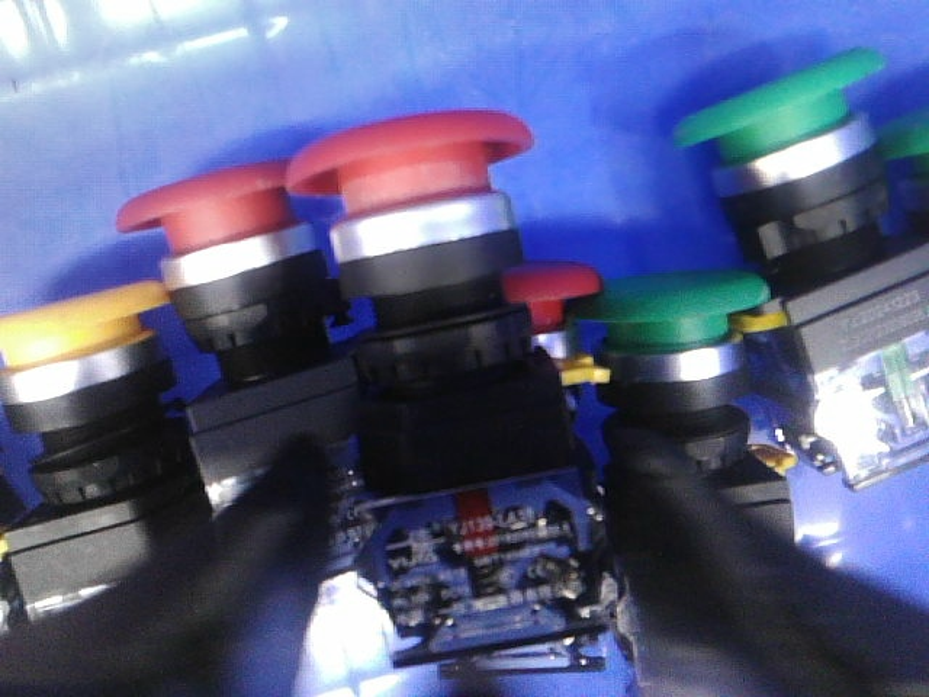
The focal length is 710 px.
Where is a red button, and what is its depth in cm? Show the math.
Position in the image: (230, 204)
Edge pixels: (197, 177), (214, 244)
Size in pixels = √((214 - 197)² + (244 - 177)²) = 69 px
True size ≈ 1.2 cm
Depth = focal length × true size / size in pixels = 710 × 1.2 / 69 = 12.3 cm
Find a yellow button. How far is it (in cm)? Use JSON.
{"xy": [73, 327], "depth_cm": 11.9}
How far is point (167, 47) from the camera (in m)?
0.15
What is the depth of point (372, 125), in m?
0.10
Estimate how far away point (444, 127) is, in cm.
9.6
